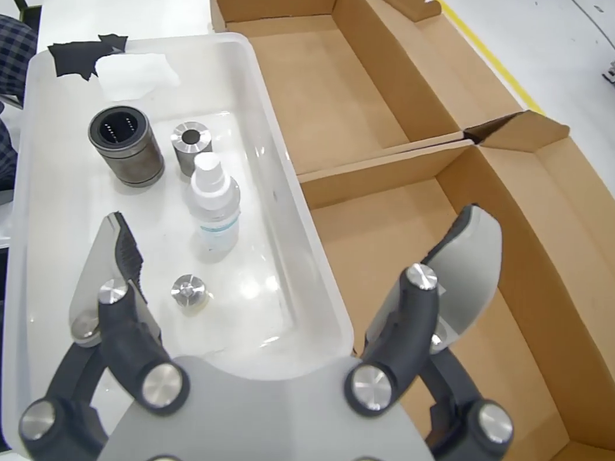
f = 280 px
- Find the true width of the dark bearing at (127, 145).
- I'd put it at 5.1 centimetres.
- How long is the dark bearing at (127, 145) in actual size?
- Estimated 8.2 centimetres.
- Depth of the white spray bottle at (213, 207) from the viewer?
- Around 19.2 centimetres.
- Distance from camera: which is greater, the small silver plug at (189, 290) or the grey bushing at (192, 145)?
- Farther: the grey bushing
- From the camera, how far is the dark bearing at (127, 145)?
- Around 24.2 centimetres.
